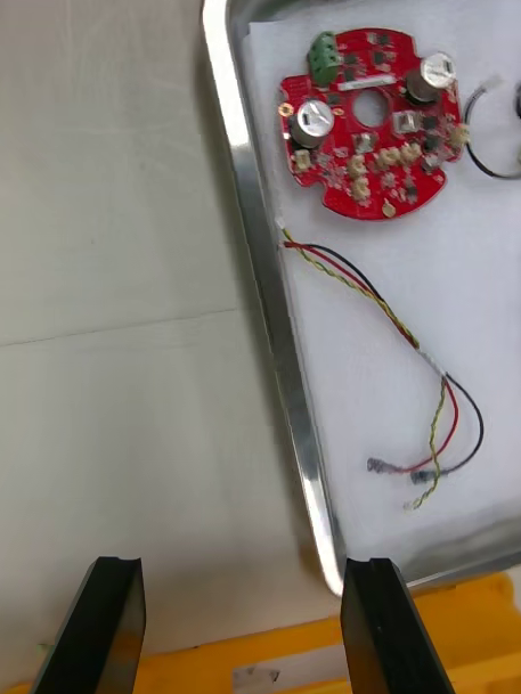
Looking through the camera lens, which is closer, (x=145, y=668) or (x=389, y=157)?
(x=389, y=157)

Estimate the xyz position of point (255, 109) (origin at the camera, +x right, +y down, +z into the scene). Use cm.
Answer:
(-0.2, -11.6, 22.0)

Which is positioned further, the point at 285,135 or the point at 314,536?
the point at 314,536

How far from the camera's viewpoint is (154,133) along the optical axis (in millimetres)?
214

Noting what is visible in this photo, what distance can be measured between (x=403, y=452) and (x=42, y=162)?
10.07 inches

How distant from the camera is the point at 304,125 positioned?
0.688 feet

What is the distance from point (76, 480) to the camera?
0.24 meters

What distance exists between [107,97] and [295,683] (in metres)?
0.33

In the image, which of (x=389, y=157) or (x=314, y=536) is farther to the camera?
(x=314, y=536)

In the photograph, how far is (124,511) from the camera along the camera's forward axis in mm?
254

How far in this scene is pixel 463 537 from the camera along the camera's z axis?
306 mm

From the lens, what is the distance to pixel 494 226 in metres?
0.26

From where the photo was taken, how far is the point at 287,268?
0.794 feet

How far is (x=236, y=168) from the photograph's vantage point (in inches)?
8.29

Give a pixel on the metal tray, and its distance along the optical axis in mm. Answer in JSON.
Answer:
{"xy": [267, 331], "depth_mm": 235}

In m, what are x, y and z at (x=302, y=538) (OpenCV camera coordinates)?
(0.027, 0.123, 0.287)

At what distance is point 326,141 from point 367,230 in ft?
0.17

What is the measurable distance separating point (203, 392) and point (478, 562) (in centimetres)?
22.3
